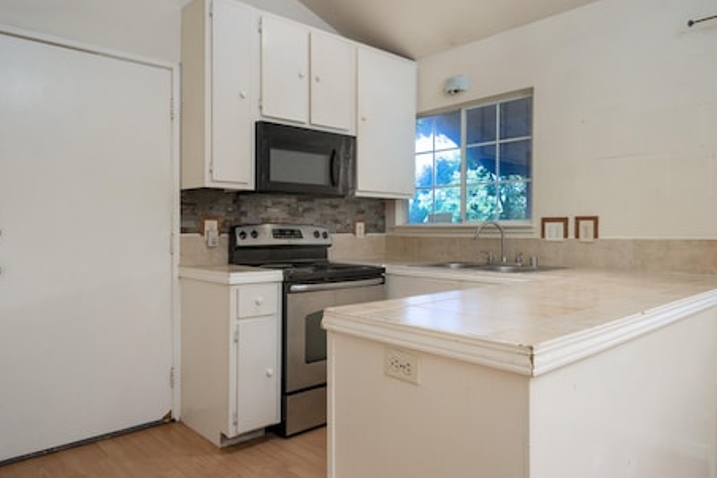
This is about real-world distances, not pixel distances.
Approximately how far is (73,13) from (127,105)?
518 millimetres

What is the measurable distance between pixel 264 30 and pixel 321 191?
3.38ft

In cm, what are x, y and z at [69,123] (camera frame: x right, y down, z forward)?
(-151, -61, 258)

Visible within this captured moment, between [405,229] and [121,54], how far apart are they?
2.34 meters

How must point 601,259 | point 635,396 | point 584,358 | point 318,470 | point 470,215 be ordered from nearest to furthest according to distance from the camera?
point 584,358 < point 635,396 < point 318,470 < point 601,259 < point 470,215

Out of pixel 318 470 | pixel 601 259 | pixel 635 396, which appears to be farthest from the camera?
pixel 601 259

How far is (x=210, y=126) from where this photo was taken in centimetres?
276

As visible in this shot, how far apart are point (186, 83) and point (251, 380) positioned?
5.74 ft

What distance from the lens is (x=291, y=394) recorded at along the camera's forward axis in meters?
2.76

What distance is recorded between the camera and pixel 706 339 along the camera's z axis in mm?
1742

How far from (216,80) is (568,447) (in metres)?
2.50

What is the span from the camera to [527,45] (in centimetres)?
315

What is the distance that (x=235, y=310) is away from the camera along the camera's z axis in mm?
2559

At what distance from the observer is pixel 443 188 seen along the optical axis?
3.83 m

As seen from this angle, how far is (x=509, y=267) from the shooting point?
9.99ft

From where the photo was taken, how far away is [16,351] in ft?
8.06

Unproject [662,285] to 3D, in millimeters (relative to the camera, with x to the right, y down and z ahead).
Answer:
(1196, 179, 1952)

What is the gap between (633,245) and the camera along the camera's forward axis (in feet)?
8.86

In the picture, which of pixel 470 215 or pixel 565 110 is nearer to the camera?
pixel 565 110

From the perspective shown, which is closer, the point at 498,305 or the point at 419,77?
the point at 498,305

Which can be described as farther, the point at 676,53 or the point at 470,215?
the point at 470,215

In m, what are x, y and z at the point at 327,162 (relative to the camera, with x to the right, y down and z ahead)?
(-0.20, -0.51, 3.27)

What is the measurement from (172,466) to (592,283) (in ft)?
6.87
